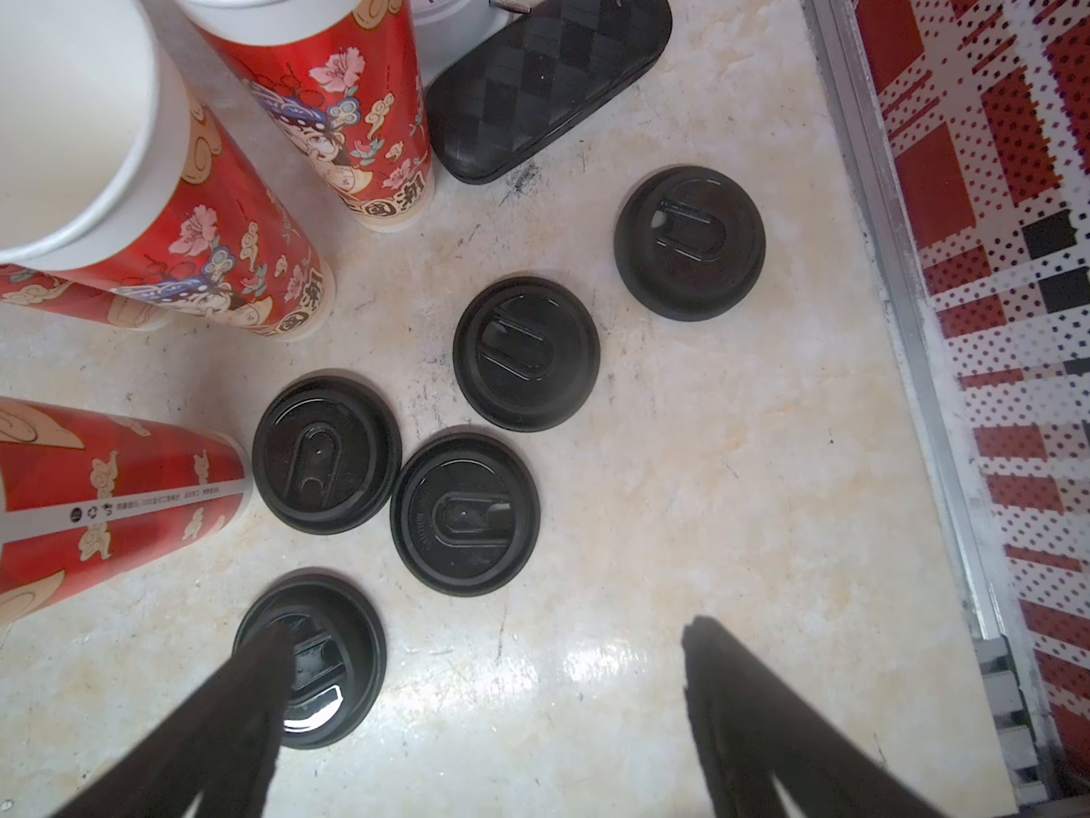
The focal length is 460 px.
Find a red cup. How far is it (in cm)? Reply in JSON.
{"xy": [322, 58], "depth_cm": 15.2}
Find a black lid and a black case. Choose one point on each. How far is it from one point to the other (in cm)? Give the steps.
Black lid: at (690, 231), depth ~ 27.3 cm
Black case: at (544, 72), depth ~ 26.5 cm
Offset in the image plane ~ 12.1 cm
Depth offset = 27.3 - 26.5 = 0.8 cm
Distance = sqrt(offset in the image plane**2 + depth offset**2) = sqrt(12.1**2 + 0.8**2) = 12.1 cm
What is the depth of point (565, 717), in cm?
26.7
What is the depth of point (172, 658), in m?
0.276
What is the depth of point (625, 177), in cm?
29.5
